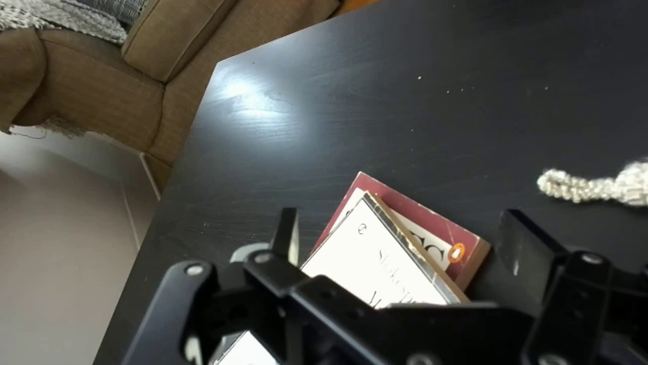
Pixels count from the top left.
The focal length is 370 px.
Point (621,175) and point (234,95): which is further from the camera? Point (234,95).
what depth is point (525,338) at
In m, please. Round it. 0.08 metres.
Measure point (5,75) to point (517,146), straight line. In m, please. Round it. 1.15 metres.
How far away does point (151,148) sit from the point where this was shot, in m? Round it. 1.20 metres.
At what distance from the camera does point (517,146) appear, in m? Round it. 0.22 metres.
